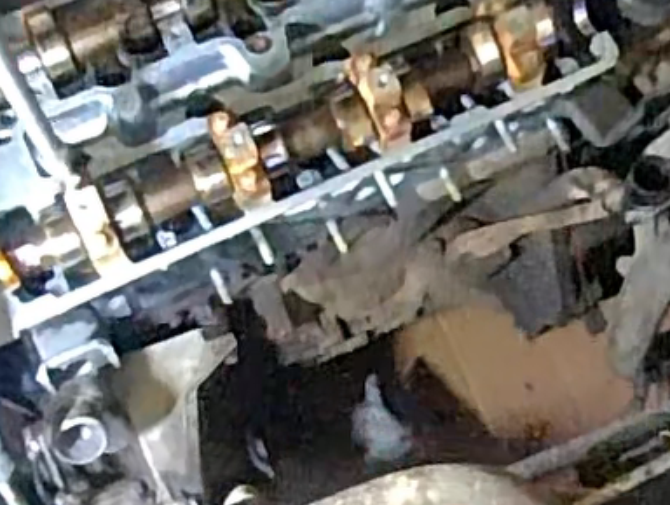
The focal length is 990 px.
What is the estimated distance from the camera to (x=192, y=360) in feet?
2.462

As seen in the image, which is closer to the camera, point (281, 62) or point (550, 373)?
point (281, 62)

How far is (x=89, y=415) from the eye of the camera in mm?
630

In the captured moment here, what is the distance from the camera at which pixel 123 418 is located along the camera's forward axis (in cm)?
71.8

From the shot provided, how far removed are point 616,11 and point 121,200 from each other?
34.7 cm

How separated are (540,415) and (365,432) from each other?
1.105ft

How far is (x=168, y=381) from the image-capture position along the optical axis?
735 millimetres

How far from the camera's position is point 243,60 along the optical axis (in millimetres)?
648

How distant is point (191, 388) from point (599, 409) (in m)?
0.736

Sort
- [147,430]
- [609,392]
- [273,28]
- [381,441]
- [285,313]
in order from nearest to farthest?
1. [273,28]
2. [147,430]
3. [285,313]
4. [381,441]
5. [609,392]

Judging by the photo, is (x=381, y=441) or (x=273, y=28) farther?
(x=381, y=441)

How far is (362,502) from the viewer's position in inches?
22.38

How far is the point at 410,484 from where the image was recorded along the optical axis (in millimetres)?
561

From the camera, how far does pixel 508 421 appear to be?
4.326 ft

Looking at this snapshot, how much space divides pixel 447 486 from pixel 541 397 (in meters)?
0.789

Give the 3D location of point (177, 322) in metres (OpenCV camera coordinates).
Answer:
(-0.124, 0.055, 0.773)

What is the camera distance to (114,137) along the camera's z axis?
64.1 centimetres

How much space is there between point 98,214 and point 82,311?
6.3cm

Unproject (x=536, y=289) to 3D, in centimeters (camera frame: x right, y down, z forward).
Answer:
(18.9, 3.4, 92.9)

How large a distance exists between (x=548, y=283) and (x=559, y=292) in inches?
0.56

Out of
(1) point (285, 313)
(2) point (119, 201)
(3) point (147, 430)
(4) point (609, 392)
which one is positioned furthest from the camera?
(4) point (609, 392)

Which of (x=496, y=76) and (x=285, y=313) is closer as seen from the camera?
(x=496, y=76)

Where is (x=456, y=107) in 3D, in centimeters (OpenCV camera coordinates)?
(7.8, -9.3, 63.9)
